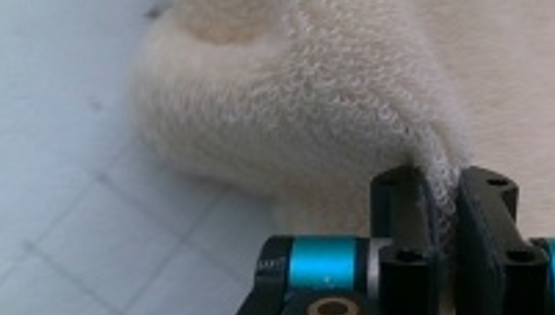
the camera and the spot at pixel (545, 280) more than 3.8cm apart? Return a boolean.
true

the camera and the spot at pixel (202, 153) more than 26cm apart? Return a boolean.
false

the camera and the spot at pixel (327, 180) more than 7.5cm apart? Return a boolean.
true

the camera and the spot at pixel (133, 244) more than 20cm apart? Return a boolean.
false

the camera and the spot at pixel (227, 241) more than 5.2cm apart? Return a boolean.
true

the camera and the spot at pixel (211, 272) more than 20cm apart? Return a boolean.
false

